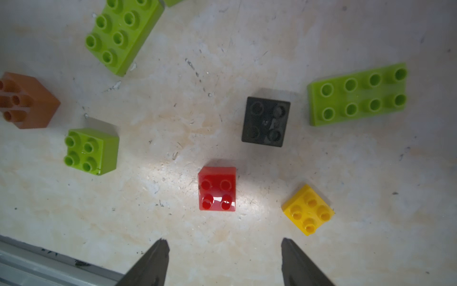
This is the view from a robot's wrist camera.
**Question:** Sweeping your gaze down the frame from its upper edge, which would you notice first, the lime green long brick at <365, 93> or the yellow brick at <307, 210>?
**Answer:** the lime green long brick

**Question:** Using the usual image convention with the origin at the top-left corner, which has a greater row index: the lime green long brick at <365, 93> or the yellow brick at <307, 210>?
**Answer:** the yellow brick

